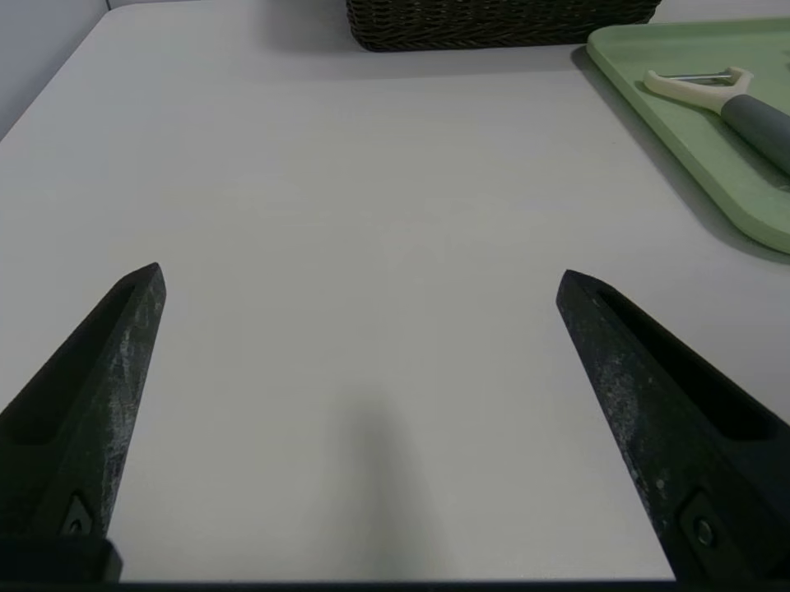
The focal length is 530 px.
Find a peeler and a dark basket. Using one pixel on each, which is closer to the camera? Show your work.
Peeler: pixel (789, 142), depth ≈ 28.1 cm
Dark basket: pixel (397, 25), depth ≈ 41.5 cm
Comparison: 28.1 < 41.5
Closer to the camera: peeler
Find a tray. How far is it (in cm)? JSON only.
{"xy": [789, 216], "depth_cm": 26.5}
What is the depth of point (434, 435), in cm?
19.4
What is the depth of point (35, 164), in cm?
34.2
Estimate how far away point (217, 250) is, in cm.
27.2
